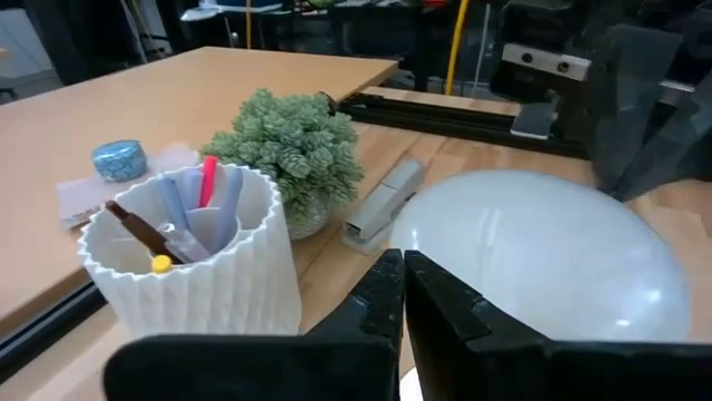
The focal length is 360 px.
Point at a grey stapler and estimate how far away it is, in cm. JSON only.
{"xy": [367, 224], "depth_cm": 34.9}
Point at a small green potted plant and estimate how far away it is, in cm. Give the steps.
Location: (287, 139)
Edge pixels: (242, 104), (347, 202)
Apparent span = √((347 - 242)² + (202 - 104)²) = 144 px
Physical span ≈ 13.1 cm
Depth = focal length · physical span / apparent span = 360 · 13.1 / 144 = 32.8 cm
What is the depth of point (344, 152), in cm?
30.3
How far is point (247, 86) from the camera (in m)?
0.820
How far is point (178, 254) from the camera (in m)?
0.196
